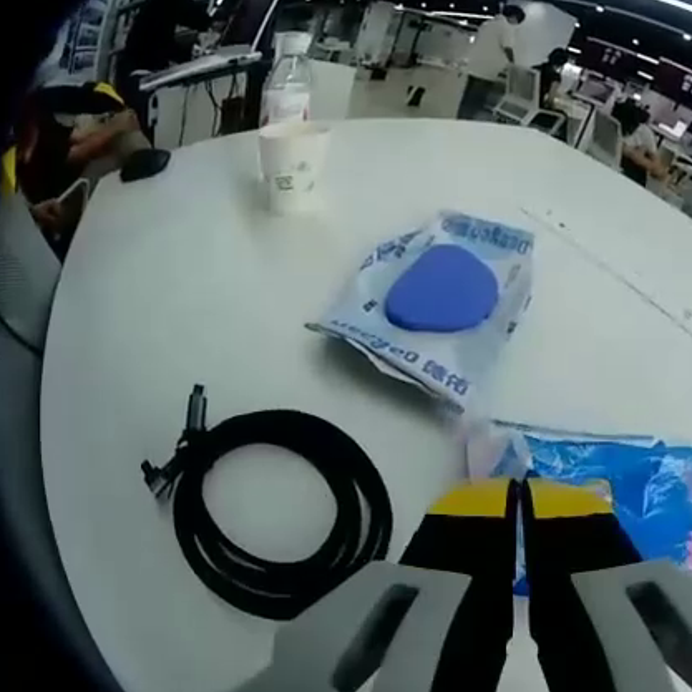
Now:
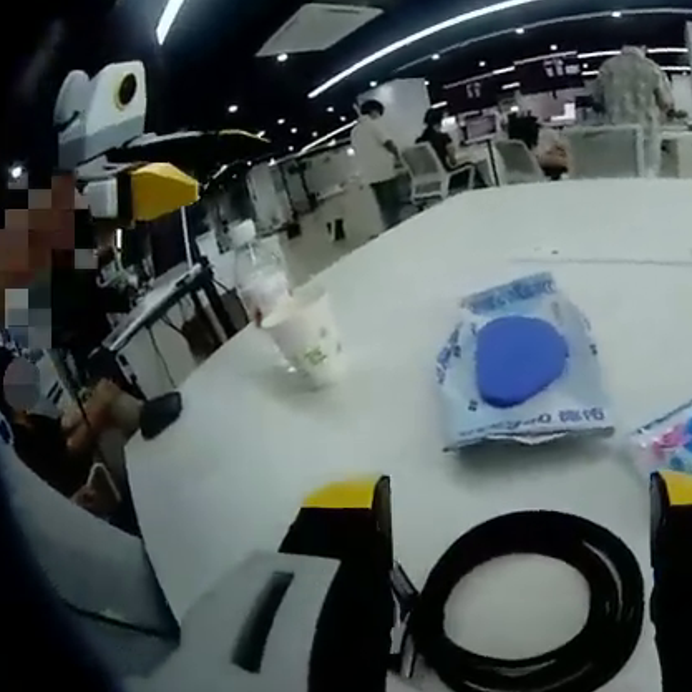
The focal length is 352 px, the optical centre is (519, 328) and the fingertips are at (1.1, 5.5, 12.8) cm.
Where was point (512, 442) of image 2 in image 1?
[364, 357]
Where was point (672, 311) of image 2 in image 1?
[618, 344]
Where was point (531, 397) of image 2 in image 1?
[422, 332]
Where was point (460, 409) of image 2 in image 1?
[357, 301]
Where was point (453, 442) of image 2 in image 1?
[321, 324]
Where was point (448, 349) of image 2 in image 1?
[394, 245]
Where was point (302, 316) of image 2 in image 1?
[293, 141]
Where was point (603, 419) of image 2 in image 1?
[462, 393]
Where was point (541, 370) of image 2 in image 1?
[451, 315]
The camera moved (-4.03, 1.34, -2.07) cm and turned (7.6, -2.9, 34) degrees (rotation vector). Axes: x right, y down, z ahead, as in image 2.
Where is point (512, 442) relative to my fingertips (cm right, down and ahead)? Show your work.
Match in image 1: (364, 357)
Lens distortion: too large to triangulate
Depth by eye: about 22.3 cm
Right of the camera: about -0.5 cm
Down from the camera: about 7.5 cm
From the fingertips = (right, down, depth) - fingertips = (-0.5, 7.5, 22.3) - (1.1, 5.5, 12.8) = (-1.6, 2.0, 9.5) cm
Between the fingers? no
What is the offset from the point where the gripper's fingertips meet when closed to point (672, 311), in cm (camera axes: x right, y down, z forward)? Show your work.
Match in image 1: (618, 344)
Lens distortion: too large to triangulate
Depth by eye: about 31.4 cm
Right of the camera: about 14.7 cm
Down from the camera: about -1.7 cm
From the fingertips = (right, down, depth) - fingertips = (14.7, -1.7, 31.4) - (1.1, 5.5, 12.8) = (13.6, -7.2, 18.6) cm
Between the fingers? no
